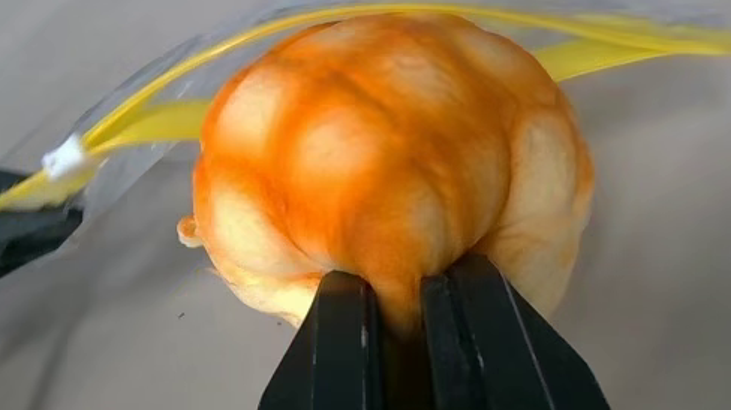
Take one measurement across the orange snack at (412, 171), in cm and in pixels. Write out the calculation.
Actual size ≈ 6.9 cm
Opposite edges: (196, 163), (594, 179)
Apparent size = √((594 - 196)² + (179 - 163)²) = 398 px
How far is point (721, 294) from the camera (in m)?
0.142
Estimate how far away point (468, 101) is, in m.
0.084
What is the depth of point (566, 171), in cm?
9.4
